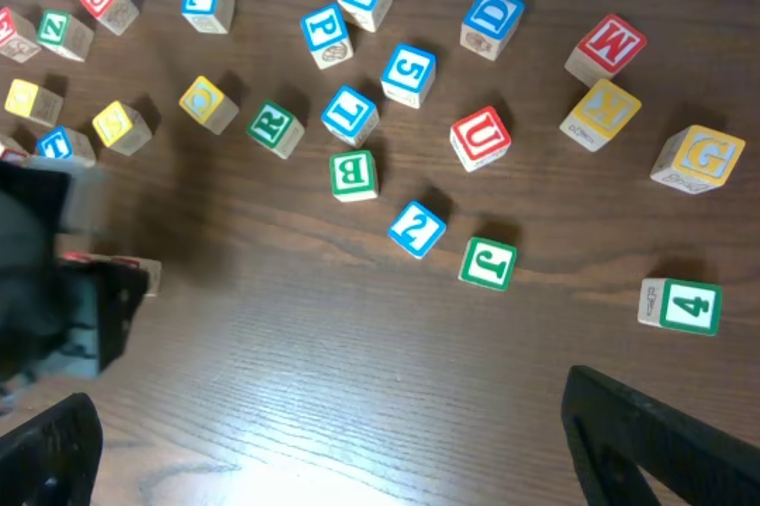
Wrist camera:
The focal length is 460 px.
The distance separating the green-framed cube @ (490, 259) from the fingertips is 0.238 m.
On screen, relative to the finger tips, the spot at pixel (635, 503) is lower.
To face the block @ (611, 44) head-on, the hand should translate 0.188 m to the right and 0.072 m up.
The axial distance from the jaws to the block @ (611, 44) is 0.248 m.
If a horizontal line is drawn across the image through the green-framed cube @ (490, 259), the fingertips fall below it.
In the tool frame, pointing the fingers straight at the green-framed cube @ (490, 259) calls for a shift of 0.114 m to the right and 0.059 m down.
